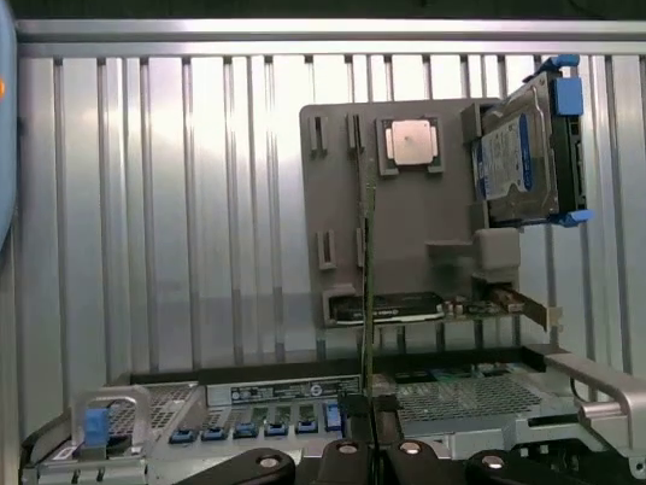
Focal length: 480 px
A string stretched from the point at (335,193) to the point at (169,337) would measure 20.9 centimeters.
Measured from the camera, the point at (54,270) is 45.5 centimeters away.
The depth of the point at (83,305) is 45.6 centimeters.
